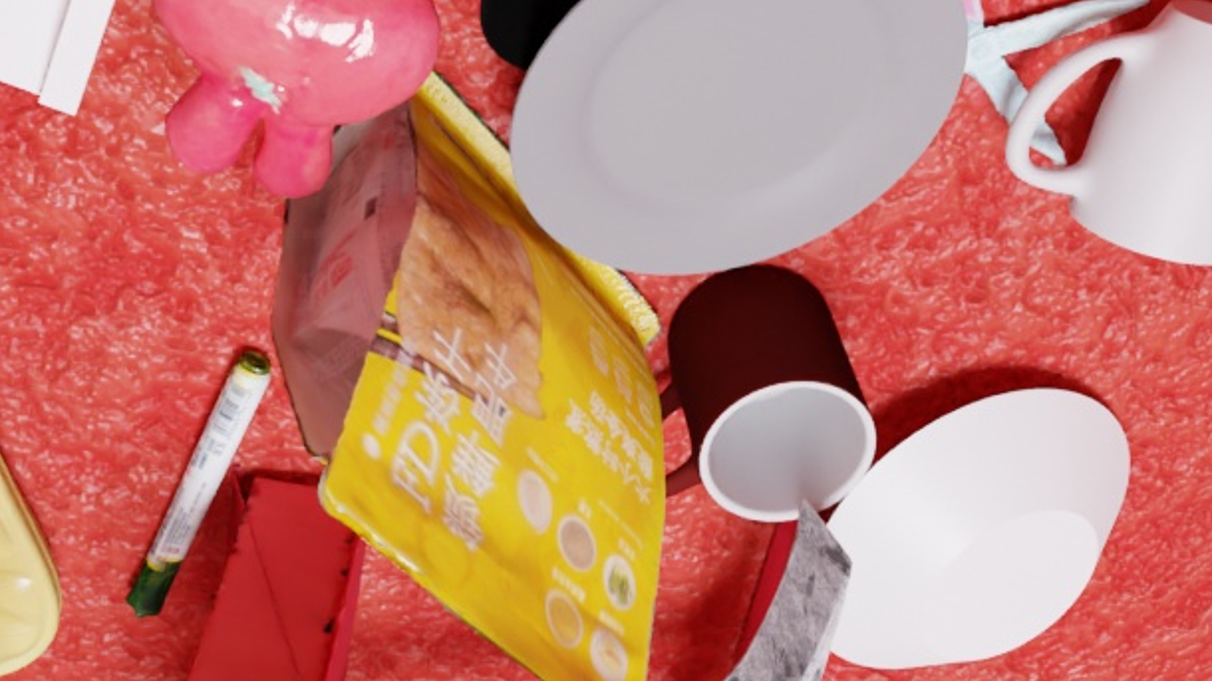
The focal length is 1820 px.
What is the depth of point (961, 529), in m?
0.83
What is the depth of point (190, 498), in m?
0.77
